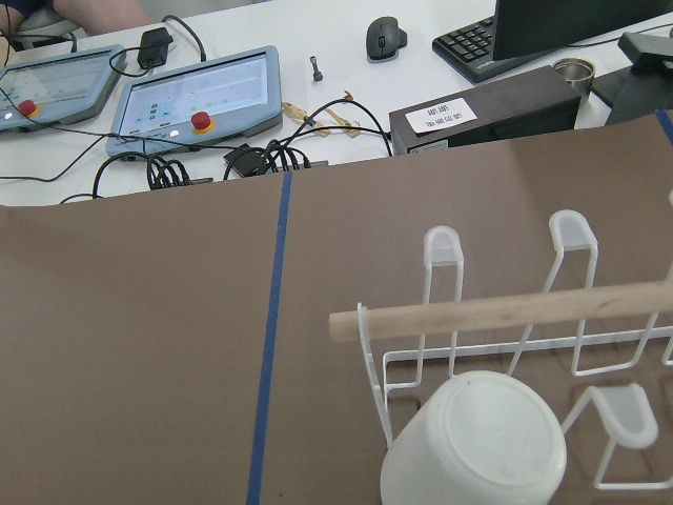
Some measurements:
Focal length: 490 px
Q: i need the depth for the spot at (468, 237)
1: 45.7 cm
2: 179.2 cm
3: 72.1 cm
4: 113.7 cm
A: 1
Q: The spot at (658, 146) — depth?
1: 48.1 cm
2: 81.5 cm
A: 1
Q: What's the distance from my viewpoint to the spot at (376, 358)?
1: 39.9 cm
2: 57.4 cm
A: 1
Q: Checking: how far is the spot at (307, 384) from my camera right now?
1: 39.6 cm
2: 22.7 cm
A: 1
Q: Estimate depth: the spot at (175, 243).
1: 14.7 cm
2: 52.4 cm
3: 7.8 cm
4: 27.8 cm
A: 2
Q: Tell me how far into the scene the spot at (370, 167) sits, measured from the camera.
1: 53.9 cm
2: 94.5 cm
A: 1
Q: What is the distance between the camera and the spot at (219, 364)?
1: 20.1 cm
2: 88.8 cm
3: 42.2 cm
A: 3
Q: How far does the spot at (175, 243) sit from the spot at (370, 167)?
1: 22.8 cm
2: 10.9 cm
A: 1
